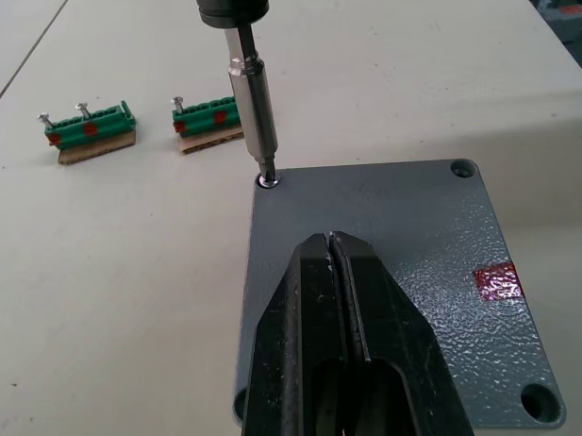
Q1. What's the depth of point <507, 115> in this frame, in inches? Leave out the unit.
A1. 8.1

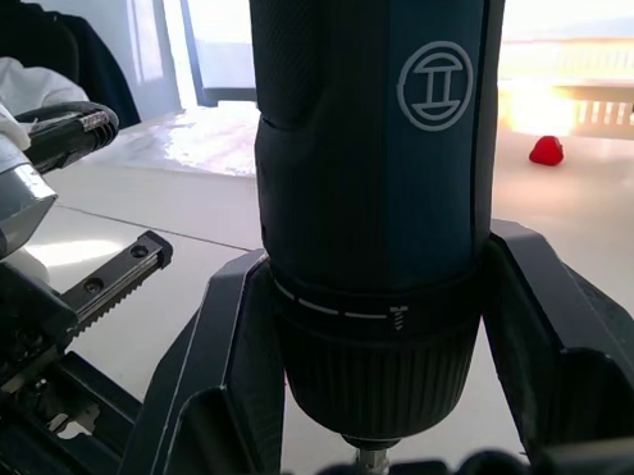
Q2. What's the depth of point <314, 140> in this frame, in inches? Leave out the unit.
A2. 2.7

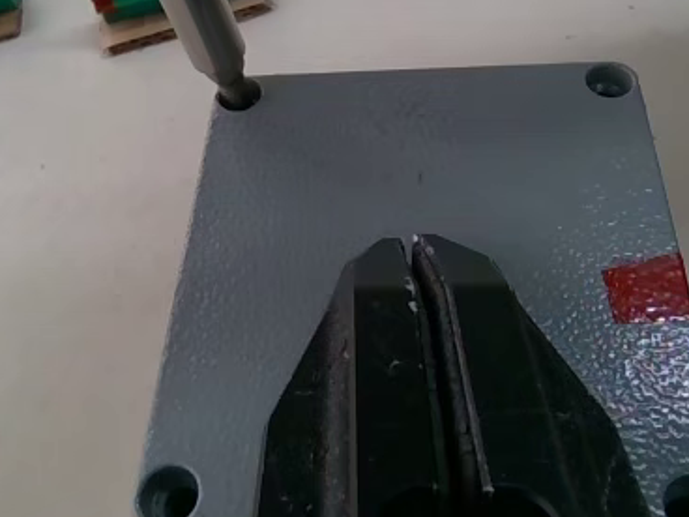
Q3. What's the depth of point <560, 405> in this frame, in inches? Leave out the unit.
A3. 2.7

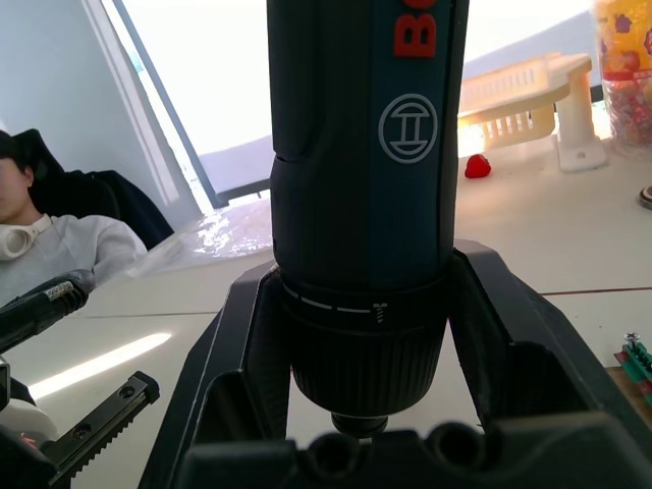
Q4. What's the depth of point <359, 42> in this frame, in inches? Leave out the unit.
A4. 2.5

